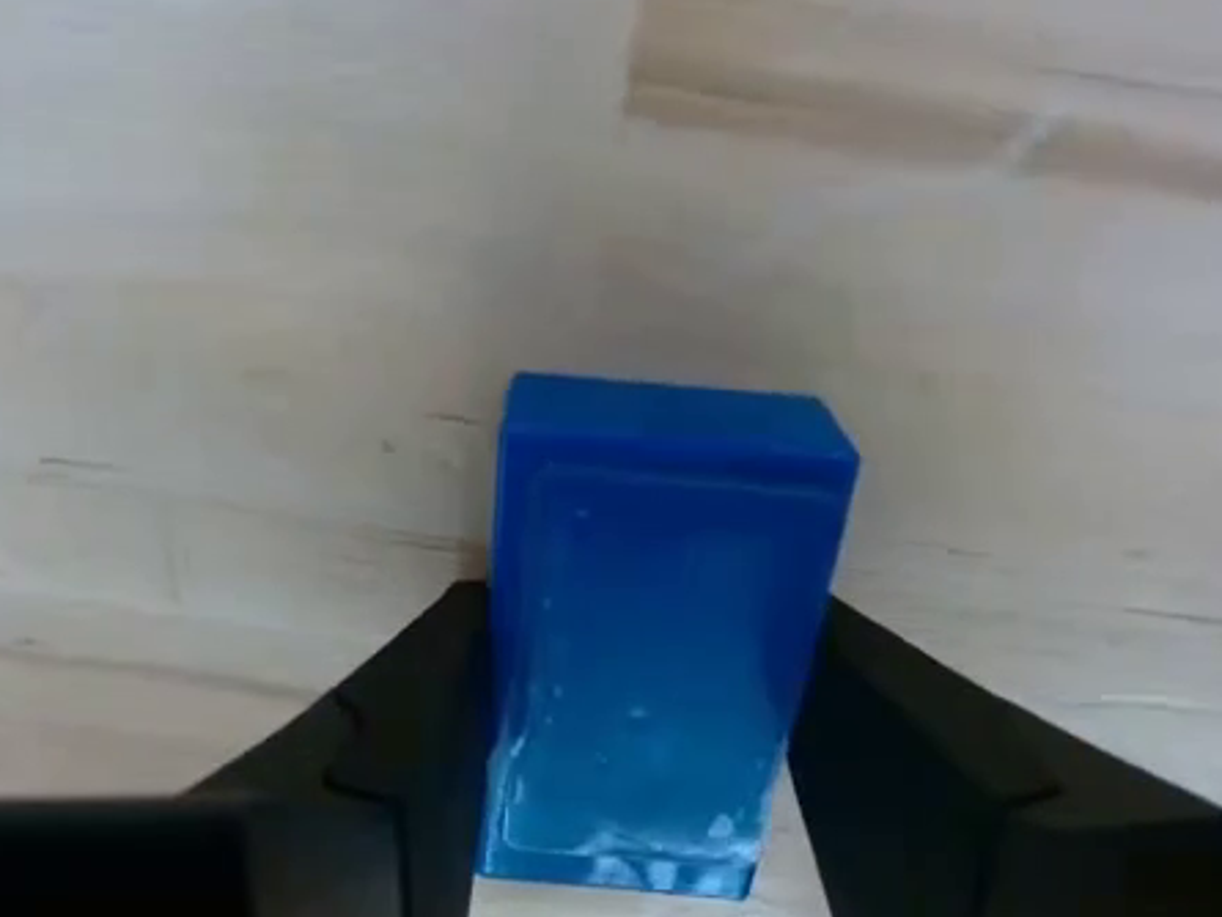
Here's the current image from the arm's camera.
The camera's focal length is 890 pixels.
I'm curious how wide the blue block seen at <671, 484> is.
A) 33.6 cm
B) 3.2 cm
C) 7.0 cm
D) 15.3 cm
B
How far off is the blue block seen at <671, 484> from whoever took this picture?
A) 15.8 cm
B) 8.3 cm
B
